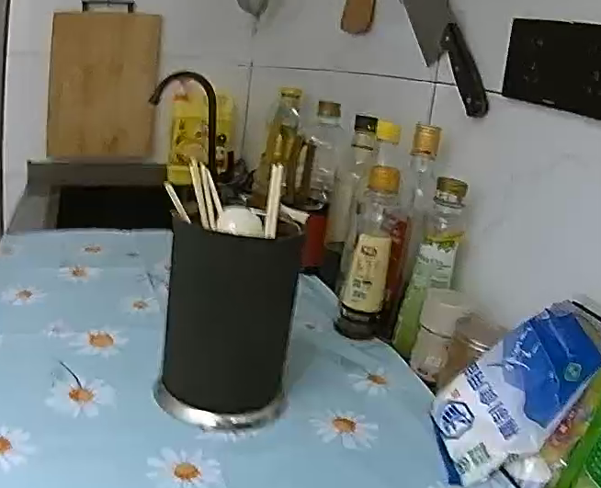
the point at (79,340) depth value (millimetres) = 547
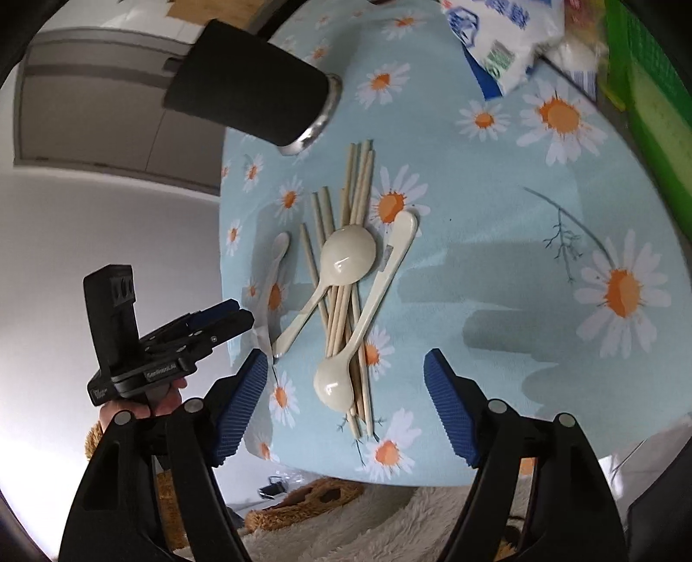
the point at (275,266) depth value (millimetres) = 273
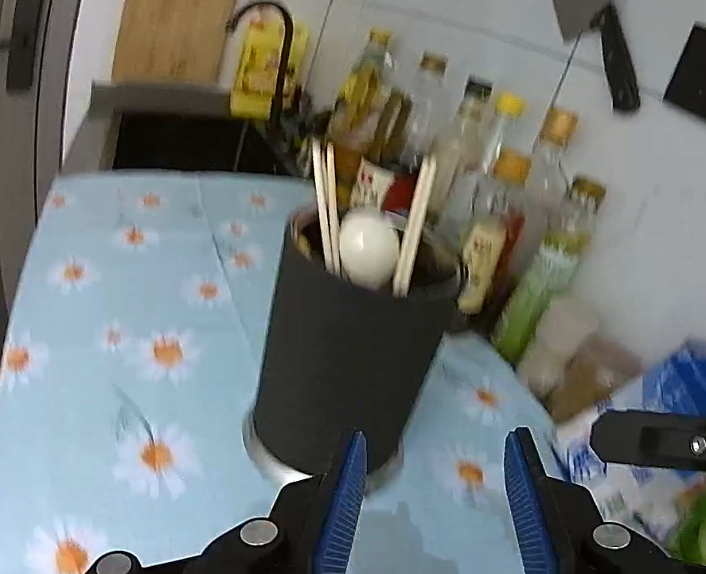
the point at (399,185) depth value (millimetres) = 626
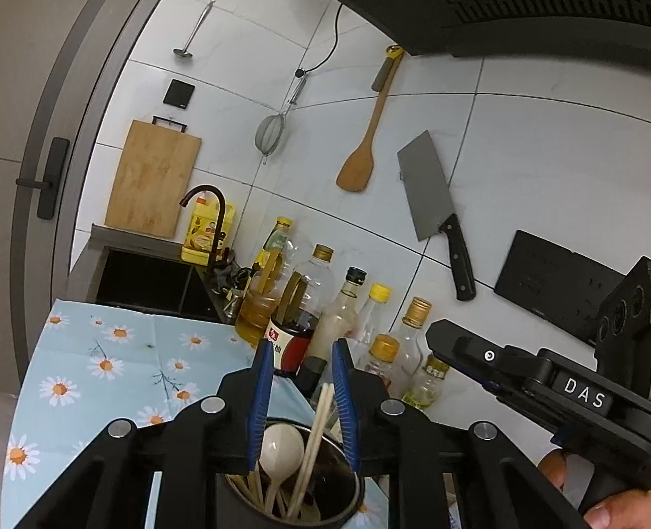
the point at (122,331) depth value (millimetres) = 468
